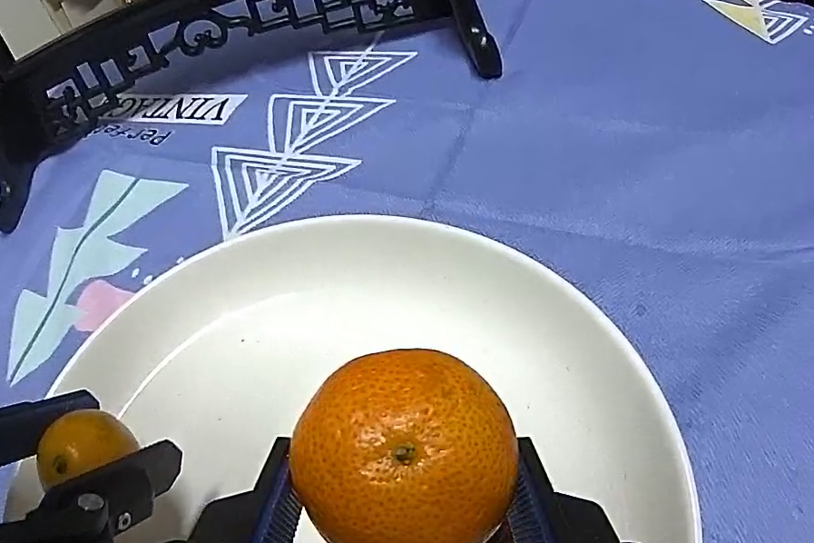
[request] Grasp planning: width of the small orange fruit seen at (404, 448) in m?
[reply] 0.043 m
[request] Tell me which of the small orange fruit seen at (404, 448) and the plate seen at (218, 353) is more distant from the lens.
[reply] the plate
